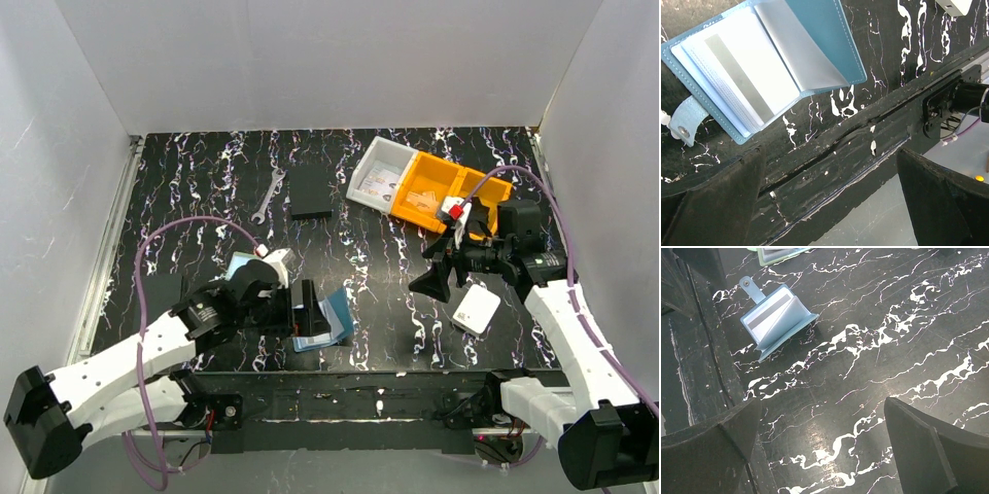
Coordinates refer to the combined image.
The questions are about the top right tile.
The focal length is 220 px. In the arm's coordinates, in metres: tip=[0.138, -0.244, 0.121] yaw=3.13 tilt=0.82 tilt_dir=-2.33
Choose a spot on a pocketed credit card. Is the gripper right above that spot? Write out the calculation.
Pocketed credit card: pixel (741, 77)
Where the gripper would land: (776, 119)
Error right in the picture: about -0.029 m
Error up in the picture: about 0.044 m
Picture right, in the arm's axes = (cos(yaw), sin(yaw)) = (cos(3.13), sin(3.13)) = (-1.000, 0.012)
Picture up, in the arm's axes = (-sin(yaw), cos(yaw)) = (-0.012, -1.000)
Move = error right * picture right + error up * picture up = -0.029 * (-1.000, 0.012) + 0.044 * (-0.012, -1.000) = (0.028, -0.044) m
Goal = tip + move = (0.138, -0.244) + (0.028, -0.044) = (0.166, -0.288) m
Length of the move = sqrt(0.028^2 + (-0.044)^2) = 0.052 m
Lined up (within 0.02 m)? 0.052 >= 0.02, so no
